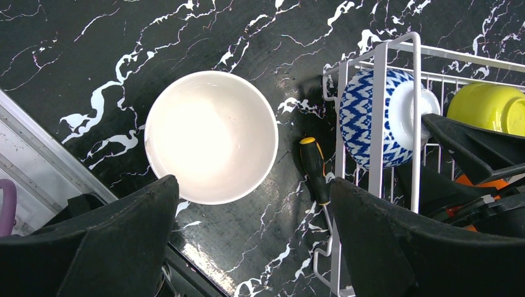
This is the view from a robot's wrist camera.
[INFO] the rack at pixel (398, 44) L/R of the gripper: Right
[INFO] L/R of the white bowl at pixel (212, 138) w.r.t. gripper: Left
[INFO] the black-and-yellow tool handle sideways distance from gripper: 0.07 m to the right
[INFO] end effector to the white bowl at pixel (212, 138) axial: 0.11 m
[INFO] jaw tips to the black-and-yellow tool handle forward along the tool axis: 0.11 m
